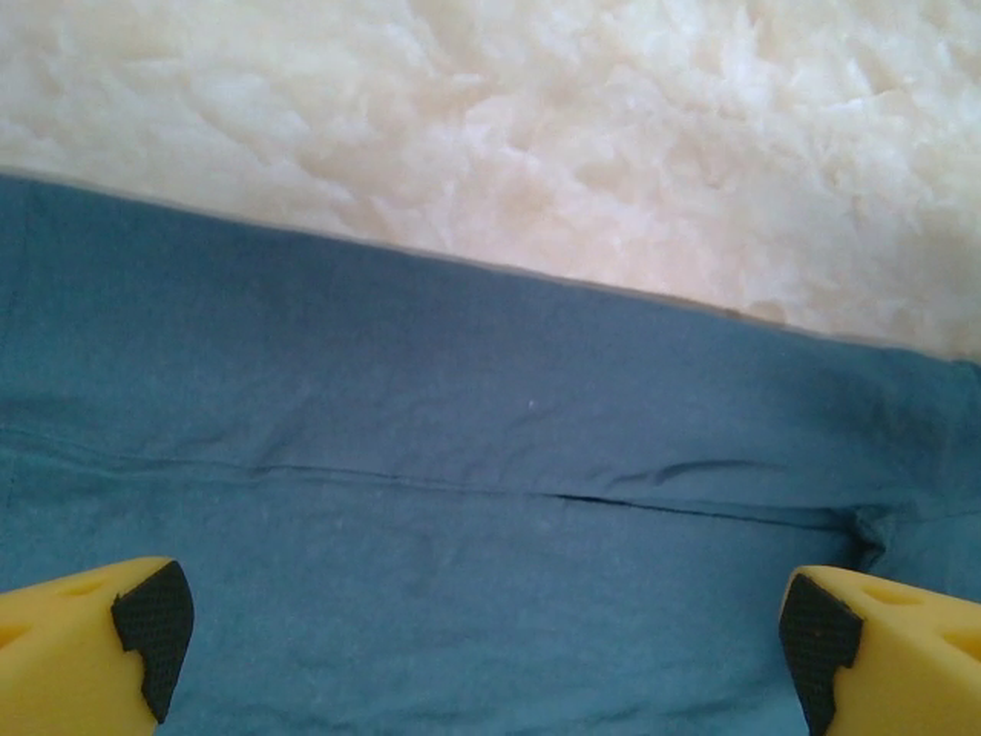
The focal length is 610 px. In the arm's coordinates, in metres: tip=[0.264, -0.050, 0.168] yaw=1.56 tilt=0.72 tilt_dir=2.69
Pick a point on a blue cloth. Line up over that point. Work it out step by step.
Blue cloth: at (457, 499)
Going straight down, the gripper lands at: (347, 527)
Offset right in the image ≈ 0.044 m
Offset up in the image ≈ 0.010 m
Image right, in the arm's axes = (cos(yaw), sin(yaw)) = (cos(1.56), sin(1.56)) = (0.011, 1.000)
Image up, in the arm's axes = (-sin(yaw), cos(yaw)) = (-1.000, 0.011)
Move = offset right × image right + offset up × image up = 0.044 × (0.011, 1.000) + 0.010 × (-1.000, 0.011) = (-0.010, 0.044) m
New position = tip + move = (0.264, -0.050) + (-0.010, 0.044) = (0.254, -0.006) m
Length of the move = √((-0.010)² + 0.044²) = 0.045 m
Lined up to begin with (within 0.02 m)? 0.045 ≥ 0.02, so no
